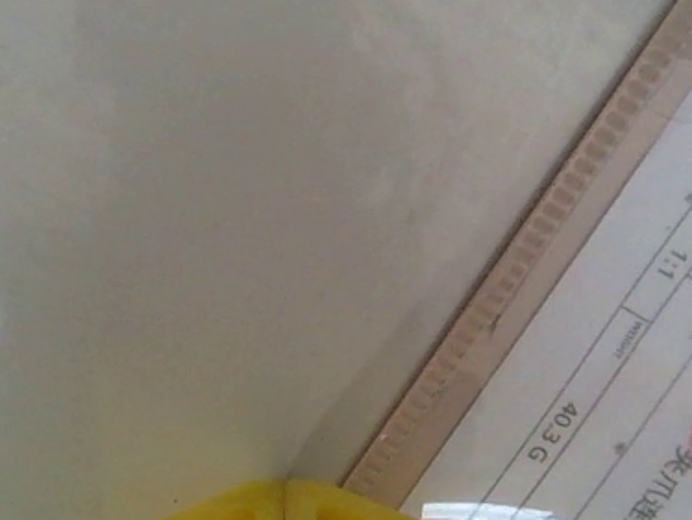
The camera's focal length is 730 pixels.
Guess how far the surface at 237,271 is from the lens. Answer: Its depth is about 3.3 inches.
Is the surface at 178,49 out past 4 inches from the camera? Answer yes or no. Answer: no
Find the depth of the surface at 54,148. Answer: The camera is 3.0 inches from the surface at 54,148.
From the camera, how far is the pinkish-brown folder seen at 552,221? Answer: About 3.5 inches from the camera.
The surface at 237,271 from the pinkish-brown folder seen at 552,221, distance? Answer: Somewhere around 1.5 inches.
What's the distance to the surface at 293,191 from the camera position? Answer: 3.2 inches from the camera.
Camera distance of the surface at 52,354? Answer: Close to 3.2 inches.
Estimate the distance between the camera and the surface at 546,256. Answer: 3.5 inches from the camera.
